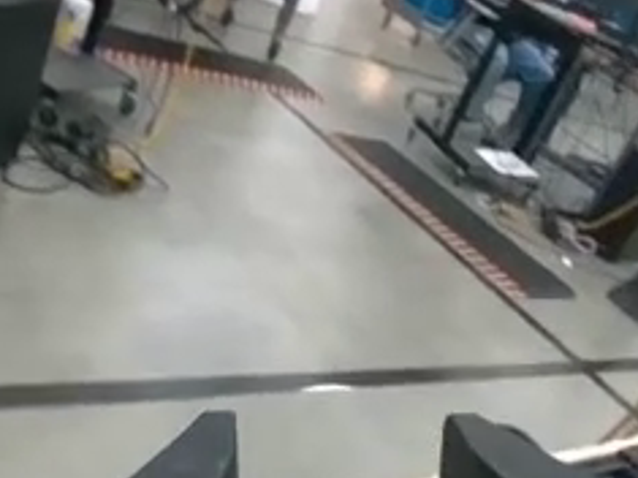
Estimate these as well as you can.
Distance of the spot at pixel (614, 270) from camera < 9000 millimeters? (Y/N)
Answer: Y
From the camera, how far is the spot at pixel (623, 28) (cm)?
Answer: 467.3 centimeters
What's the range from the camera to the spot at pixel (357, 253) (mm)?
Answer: 3434 millimeters
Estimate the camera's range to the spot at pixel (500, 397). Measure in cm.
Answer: 288.8 centimeters
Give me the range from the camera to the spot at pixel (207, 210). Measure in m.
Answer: 3.227 meters
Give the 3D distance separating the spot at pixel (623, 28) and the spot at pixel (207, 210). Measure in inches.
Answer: 103.2 inches
